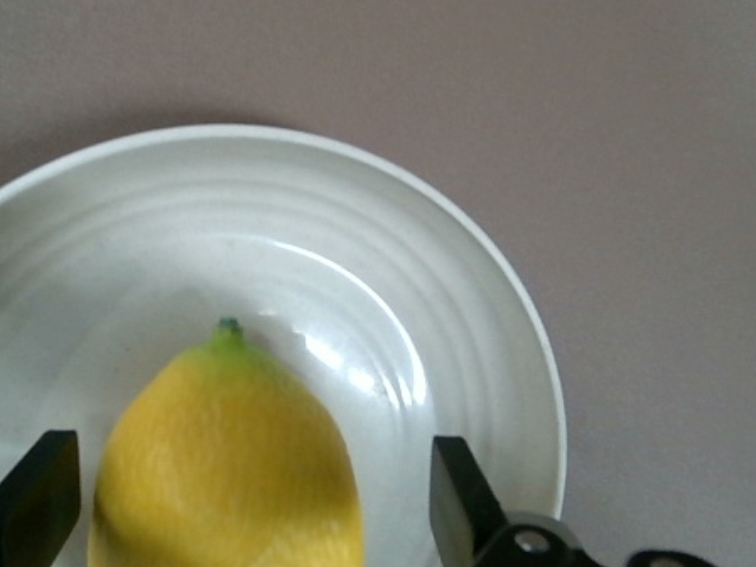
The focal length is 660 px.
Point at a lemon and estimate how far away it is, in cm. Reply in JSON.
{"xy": [226, 498], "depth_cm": 13.1}
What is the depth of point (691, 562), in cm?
9.8
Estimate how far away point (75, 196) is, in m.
0.155
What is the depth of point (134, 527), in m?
0.132
